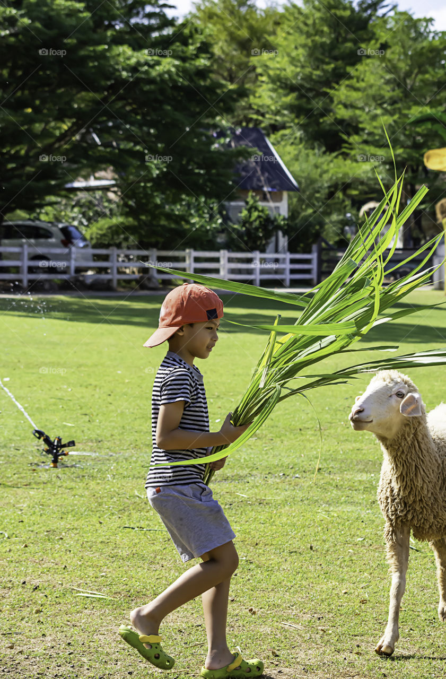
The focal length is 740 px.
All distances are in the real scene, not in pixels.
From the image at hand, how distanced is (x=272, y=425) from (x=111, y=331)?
7775mm

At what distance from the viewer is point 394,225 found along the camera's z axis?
2.90 meters

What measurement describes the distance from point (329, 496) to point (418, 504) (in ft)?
6.04

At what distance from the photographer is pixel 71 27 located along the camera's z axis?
20.9 metres

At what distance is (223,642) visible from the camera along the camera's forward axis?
2848 millimetres

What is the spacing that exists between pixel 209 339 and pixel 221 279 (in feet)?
0.86

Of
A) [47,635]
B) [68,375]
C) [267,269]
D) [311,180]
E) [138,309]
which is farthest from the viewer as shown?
[311,180]

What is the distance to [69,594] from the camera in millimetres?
3627

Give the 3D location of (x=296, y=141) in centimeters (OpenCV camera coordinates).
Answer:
(426, -1152, 4312)

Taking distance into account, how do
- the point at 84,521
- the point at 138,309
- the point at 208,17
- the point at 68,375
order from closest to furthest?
the point at 84,521 → the point at 68,375 → the point at 138,309 → the point at 208,17

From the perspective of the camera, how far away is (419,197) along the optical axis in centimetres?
286

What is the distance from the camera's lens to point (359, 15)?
145 ft

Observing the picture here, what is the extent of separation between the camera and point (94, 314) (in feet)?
58.6

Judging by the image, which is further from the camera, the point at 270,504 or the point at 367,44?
the point at 367,44

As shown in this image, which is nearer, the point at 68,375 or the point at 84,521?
the point at 84,521

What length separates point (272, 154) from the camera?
117 feet

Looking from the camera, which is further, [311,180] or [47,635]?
[311,180]

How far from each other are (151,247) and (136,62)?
7.43m

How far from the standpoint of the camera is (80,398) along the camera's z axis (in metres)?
8.70

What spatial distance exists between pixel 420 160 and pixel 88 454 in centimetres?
3250

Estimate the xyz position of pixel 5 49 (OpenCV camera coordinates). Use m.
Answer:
(-6.19, -8.27, 21.12)

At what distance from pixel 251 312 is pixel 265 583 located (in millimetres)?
15828

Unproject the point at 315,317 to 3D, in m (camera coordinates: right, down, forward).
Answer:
(0.37, -0.09, 2.96)
